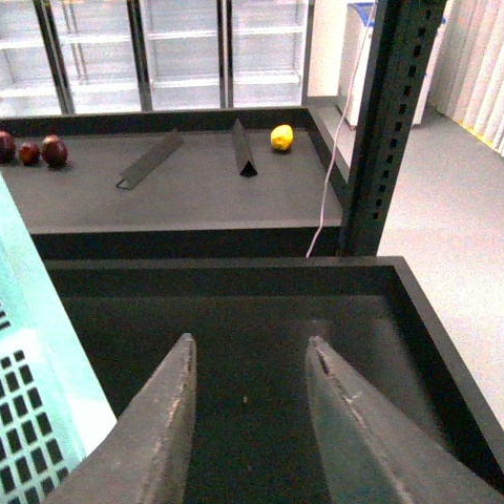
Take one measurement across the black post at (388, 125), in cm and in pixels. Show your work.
Actual size ≈ 7.5 cm
Edge pixels: (359, 118), (409, 131)
Size in pixels = √((409 - 359)² + (131 - 118)²) = 52 px
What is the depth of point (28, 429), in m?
0.359
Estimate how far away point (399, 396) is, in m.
0.585
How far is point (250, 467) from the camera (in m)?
0.511
